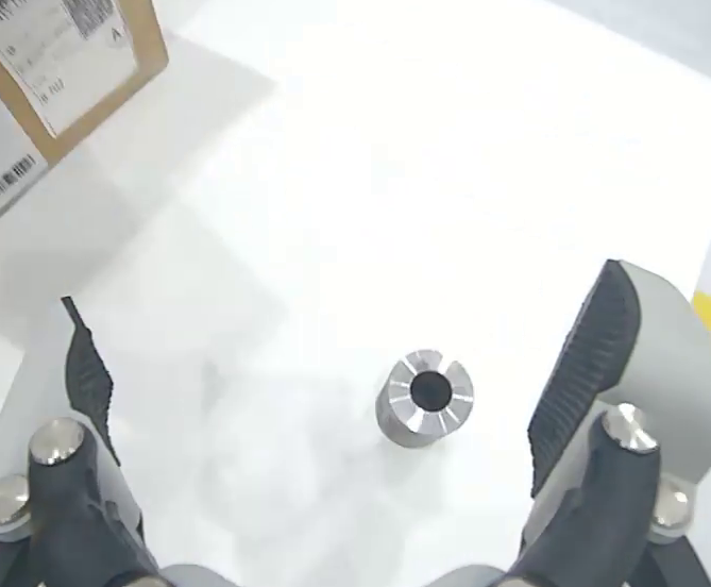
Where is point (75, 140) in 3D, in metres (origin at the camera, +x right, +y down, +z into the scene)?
(-0.173, -0.091, 0.310)

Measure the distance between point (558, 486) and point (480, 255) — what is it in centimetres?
22.9

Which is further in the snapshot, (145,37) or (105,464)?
(145,37)

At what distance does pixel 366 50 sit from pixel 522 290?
0.20 m

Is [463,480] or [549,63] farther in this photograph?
[549,63]

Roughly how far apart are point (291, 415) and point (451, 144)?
0.19m

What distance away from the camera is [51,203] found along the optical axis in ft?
0.98

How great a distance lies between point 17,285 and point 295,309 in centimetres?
15.4

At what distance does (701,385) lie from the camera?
3.12 inches

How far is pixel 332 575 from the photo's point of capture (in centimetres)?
24.3

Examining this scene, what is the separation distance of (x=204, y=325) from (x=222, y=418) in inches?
1.93

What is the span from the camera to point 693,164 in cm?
33.9

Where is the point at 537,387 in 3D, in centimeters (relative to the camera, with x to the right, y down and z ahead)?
(9.5, 5.2, 27.7)

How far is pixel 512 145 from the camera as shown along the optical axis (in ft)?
1.09

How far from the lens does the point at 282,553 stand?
0.805ft

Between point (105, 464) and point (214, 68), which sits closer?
point (105, 464)

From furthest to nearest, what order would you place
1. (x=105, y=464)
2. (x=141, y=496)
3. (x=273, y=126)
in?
(x=273, y=126)
(x=141, y=496)
(x=105, y=464)

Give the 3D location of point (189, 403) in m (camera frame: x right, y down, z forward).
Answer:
(-0.083, 0.057, 0.265)

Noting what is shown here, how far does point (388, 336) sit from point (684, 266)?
19.0 cm

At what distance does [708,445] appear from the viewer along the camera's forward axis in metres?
0.08

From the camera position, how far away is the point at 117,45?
0.29m

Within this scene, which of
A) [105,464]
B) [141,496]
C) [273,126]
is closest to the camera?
[105,464]

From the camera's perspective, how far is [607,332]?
0.293 ft
